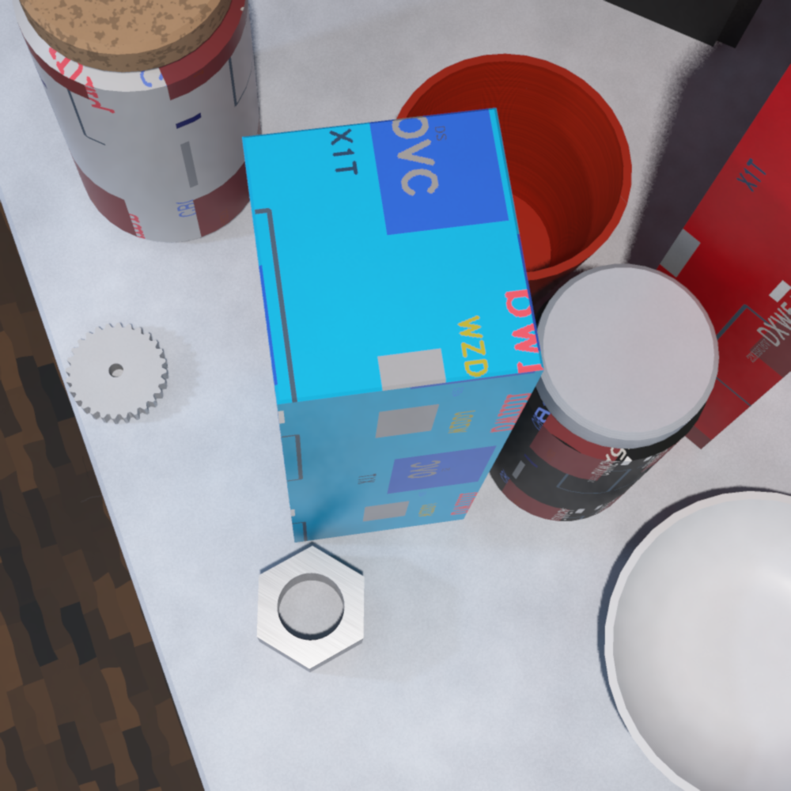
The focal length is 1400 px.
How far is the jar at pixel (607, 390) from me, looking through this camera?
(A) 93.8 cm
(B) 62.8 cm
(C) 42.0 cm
(C) 42.0 cm
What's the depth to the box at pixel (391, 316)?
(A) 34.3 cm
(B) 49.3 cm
(A) 34.3 cm
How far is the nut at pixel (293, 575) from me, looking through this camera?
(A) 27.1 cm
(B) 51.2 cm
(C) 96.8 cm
(B) 51.2 cm
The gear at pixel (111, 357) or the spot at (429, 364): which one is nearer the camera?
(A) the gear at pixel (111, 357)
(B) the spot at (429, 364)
(B) the spot at (429, 364)
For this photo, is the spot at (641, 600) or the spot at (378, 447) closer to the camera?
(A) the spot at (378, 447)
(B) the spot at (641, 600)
(A) the spot at (378, 447)
